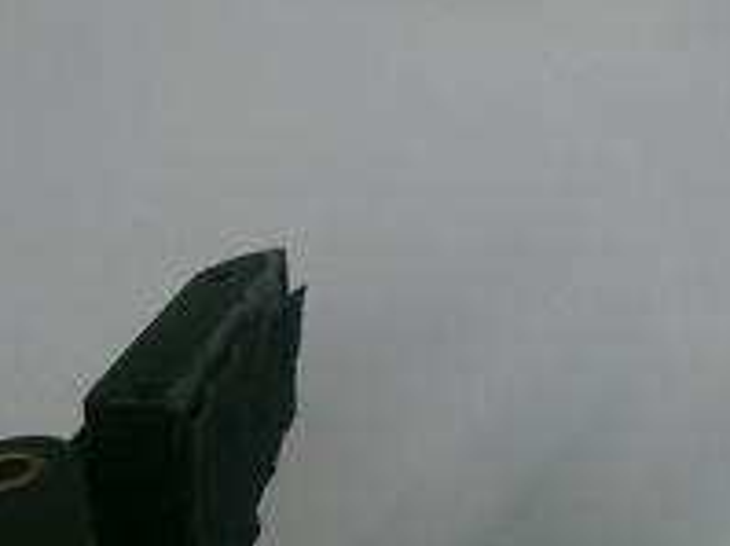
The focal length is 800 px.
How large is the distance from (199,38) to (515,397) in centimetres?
15.7

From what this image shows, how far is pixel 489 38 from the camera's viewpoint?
26.5cm

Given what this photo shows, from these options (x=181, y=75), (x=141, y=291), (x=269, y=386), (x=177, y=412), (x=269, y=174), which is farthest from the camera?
(x=181, y=75)

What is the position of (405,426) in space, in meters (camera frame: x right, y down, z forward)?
(0.010, 0.036, 0.187)

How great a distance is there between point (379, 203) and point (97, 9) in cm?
12.3

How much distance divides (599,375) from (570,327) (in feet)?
0.049

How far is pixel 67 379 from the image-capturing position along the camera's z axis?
0.196m

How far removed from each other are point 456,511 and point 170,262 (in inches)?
3.84

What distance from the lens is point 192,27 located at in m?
0.267

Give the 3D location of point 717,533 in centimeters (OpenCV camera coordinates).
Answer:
(7.8, 5.8, 17.0)

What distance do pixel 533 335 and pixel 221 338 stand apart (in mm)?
131

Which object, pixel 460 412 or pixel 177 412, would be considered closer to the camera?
pixel 177 412

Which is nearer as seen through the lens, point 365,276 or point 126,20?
point 365,276

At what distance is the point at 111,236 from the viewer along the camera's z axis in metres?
0.220

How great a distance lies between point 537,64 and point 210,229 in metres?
0.119

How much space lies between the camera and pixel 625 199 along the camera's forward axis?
0.736 ft

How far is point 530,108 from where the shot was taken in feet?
0.806

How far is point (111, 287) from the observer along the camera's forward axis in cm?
21.1

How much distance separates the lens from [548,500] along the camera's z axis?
0.175 meters

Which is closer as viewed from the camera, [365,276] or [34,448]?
[34,448]

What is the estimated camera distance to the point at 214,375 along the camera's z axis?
0.078 metres

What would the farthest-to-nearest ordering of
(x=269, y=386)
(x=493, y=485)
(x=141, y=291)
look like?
(x=141, y=291) → (x=493, y=485) → (x=269, y=386)

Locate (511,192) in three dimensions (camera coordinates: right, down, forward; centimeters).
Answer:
(4.3, -2.3, 22.6)
